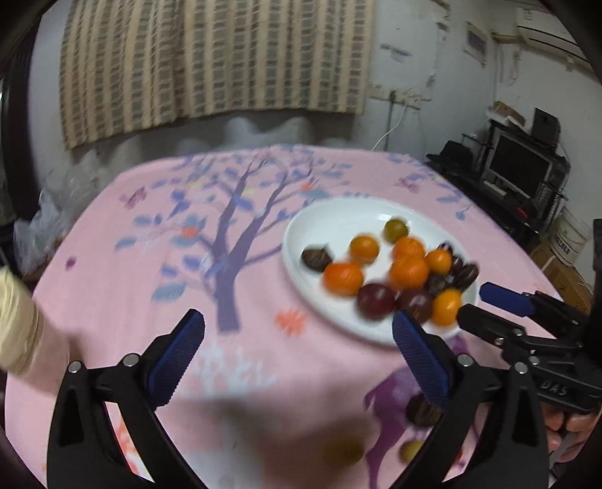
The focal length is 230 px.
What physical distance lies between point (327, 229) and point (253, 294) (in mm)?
143

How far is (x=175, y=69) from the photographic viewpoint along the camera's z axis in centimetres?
55.6

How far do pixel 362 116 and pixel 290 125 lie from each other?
1.217ft

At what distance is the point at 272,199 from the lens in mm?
391

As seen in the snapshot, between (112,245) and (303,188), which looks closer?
(112,245)

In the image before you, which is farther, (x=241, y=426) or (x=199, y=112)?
(x=199, y=112)

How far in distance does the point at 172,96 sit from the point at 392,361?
3.060 feet

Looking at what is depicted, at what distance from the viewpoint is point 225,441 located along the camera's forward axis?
12.4cm

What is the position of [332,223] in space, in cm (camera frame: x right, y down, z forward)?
(5.1, -3.5, 33.2)

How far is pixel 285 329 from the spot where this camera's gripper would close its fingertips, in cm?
9.0

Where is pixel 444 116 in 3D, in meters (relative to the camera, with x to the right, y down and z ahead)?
(0.880, -0.788, 1.020)

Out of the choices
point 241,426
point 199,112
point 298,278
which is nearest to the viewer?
point 241,426

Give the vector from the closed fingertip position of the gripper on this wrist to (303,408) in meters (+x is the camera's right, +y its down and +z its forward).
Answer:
(0.004, 0.094, 0.022)

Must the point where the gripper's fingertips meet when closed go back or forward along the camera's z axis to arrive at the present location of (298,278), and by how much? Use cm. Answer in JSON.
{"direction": "forward", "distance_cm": 8.9}

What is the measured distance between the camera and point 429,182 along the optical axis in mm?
519

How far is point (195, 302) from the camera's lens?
0.22 metres

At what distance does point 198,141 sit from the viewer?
0.89 metres

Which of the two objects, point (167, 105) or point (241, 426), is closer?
point (241, 426)

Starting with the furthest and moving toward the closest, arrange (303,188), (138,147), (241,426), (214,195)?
(138,147) → (303,188) → (214,195) → (241,426)

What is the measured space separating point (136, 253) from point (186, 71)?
71.5 cm

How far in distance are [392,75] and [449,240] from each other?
3.495ft

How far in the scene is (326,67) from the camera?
2.257 feet

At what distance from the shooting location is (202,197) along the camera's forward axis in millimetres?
380

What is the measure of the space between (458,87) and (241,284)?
160.0 cm

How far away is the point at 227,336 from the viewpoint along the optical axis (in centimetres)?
19.9

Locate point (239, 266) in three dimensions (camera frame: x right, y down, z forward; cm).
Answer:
(-6.9, 2.2, 26.9)

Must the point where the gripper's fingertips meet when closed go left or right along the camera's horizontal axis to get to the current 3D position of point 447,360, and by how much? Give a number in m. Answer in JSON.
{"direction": "right", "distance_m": 0.054}
